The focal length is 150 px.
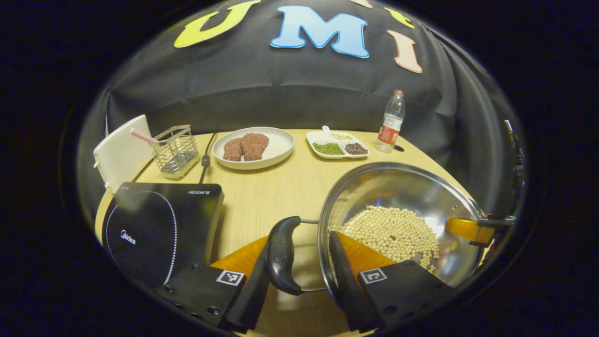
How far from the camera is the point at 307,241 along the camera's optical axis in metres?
0.180

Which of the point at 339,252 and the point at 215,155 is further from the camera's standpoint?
the point at 215,155

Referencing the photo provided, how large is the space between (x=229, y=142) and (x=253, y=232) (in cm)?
29.4

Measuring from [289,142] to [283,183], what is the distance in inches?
5.82

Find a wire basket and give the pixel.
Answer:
(176, 152)

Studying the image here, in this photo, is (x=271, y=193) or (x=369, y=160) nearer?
(x=271, y=193)

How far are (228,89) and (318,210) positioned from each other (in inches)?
19.47

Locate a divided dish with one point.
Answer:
(337, 146)

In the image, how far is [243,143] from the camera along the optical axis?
1.131ft

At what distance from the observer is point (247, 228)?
0.190 metres

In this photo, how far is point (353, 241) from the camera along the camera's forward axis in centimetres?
11.6

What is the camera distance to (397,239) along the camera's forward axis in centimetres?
16.4

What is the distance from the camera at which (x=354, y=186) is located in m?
0.188

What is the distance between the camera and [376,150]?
0.414 m

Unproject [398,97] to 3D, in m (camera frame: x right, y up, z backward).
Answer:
(0.285, 0.249, -0.315)

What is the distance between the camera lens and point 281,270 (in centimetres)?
8.2

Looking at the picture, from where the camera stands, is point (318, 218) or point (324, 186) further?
point (324, 186)

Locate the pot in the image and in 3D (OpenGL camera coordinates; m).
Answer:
[397, 215], at (0.163, -0.083, -0.203)

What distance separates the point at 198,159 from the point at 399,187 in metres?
0.450

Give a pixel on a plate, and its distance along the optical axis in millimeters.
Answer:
(281,147), 379 millimeters

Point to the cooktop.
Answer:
(159, 225)

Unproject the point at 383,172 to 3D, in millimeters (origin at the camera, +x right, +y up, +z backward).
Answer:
(121, -1, -196)
